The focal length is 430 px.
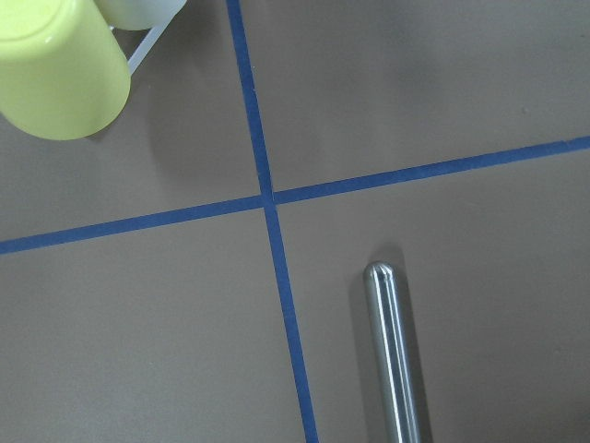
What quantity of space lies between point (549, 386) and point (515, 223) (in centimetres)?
13.4

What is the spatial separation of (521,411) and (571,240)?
0.466 ft

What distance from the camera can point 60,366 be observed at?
0.34 meters

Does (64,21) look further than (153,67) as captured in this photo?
No

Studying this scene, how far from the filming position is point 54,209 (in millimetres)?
330

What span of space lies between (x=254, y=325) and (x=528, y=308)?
0.22m

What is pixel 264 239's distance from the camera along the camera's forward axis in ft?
1.09

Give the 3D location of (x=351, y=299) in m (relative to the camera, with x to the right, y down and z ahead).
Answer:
(0.044, 0.059, 0.337)

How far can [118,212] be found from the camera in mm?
330

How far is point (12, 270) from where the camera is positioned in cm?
33.2

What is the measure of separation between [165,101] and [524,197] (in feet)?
0.94

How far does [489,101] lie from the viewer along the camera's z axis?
0.33 metres

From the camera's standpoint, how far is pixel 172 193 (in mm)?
330

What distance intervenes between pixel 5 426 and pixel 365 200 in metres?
0.34

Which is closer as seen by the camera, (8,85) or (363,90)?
(8,85)

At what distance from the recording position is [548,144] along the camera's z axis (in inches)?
13.06

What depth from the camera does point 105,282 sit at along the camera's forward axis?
1.093 feet

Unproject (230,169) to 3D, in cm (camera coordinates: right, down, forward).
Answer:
(-5.0, -4.2, 33.0)

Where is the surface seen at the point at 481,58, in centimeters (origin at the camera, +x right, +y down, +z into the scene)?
(14.2, -12.6, 32.8)

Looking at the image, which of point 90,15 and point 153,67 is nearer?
point 90,15

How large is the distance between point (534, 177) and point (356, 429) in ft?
0.80
